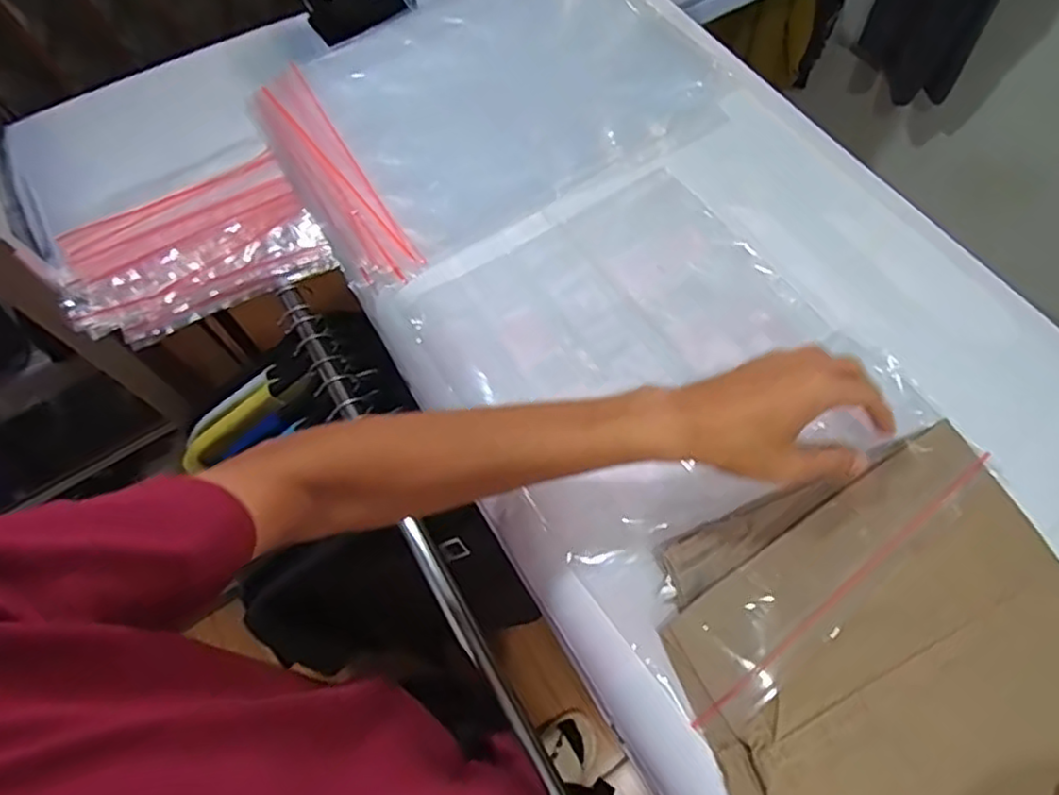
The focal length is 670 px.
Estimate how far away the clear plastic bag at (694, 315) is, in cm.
53.3
